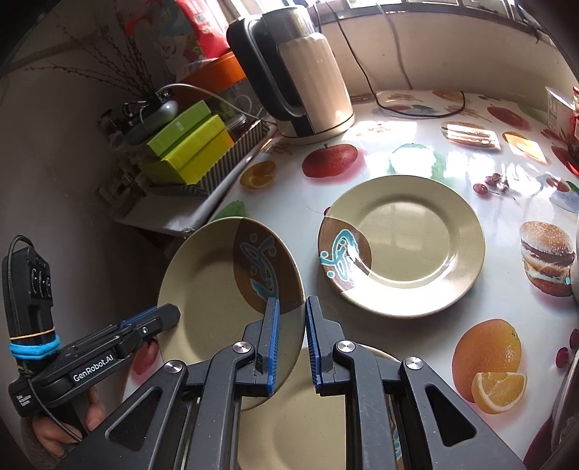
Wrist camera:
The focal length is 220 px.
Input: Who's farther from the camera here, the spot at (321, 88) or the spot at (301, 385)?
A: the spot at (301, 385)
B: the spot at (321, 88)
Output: B
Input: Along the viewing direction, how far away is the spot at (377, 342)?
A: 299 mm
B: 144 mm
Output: B
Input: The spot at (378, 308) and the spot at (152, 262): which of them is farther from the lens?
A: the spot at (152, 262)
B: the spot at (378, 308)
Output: A
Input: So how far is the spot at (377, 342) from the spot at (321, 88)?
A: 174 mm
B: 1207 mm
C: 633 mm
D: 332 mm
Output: D
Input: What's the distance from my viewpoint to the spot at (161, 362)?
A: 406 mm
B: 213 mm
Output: B
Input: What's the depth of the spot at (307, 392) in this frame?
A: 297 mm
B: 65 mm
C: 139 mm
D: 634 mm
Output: C
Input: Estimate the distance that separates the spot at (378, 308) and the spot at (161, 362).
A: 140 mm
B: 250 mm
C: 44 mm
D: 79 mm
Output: B
